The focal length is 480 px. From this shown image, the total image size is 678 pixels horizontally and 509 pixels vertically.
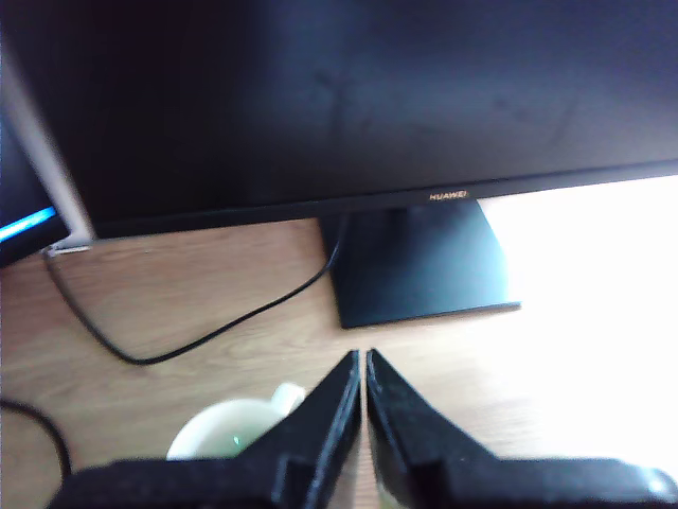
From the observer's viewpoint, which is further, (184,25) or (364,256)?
(364,256)

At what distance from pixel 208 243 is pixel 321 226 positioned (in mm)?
121

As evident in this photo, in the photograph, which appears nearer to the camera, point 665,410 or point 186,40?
point 186,40

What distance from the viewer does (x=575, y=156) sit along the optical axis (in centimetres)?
36.3

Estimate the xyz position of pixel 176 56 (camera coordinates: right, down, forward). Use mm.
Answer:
(-83, -102, 249)

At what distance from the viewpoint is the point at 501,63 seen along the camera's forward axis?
11.20 inches

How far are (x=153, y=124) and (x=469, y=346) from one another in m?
0.31

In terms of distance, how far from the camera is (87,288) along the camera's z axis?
0.46 meters

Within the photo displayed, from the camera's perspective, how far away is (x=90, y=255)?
1.615 ft

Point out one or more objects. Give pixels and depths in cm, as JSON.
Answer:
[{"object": "foliage-printed ceramic mug", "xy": [228, 435], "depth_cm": 31.4}]

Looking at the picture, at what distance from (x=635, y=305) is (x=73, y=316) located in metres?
0.52

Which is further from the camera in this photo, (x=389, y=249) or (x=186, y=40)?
(x=389, y=249)

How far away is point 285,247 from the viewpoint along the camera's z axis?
503 millimetres

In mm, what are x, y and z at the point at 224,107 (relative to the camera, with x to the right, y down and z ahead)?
(-65, -85, 277)

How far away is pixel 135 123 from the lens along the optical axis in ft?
0.91

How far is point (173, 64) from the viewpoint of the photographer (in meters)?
0.25

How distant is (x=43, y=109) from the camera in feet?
0.86

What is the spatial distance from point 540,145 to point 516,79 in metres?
0.07
